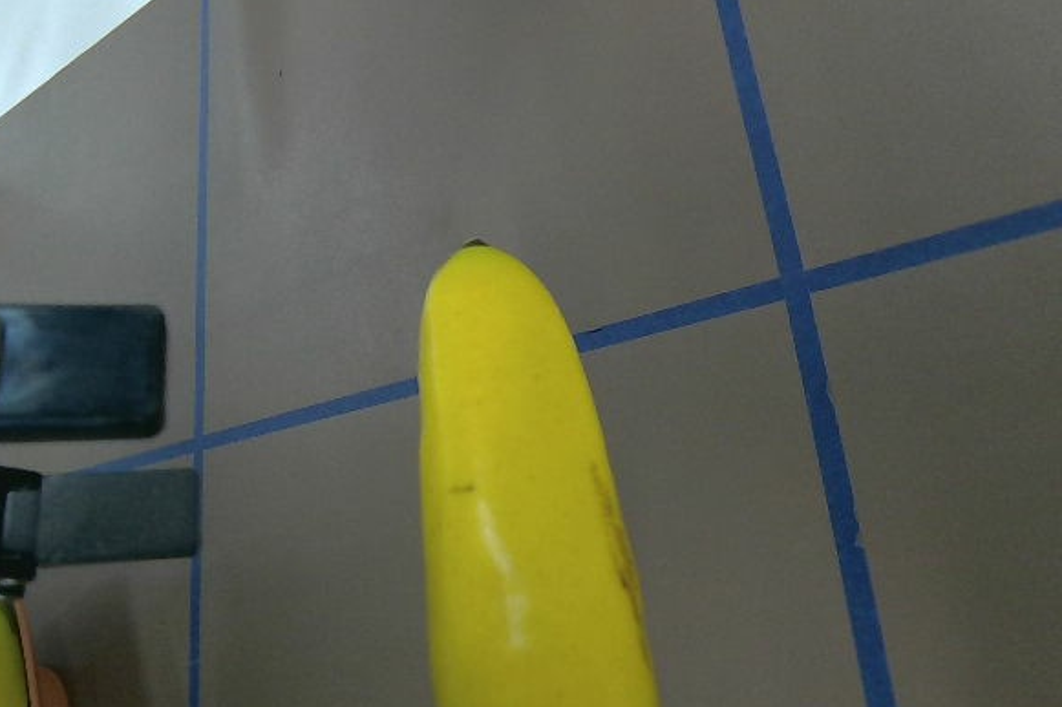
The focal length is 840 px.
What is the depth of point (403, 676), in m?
0.431
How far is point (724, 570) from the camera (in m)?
0.345
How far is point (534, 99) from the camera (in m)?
0.452
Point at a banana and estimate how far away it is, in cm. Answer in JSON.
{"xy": [540, 651], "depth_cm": 11.3}
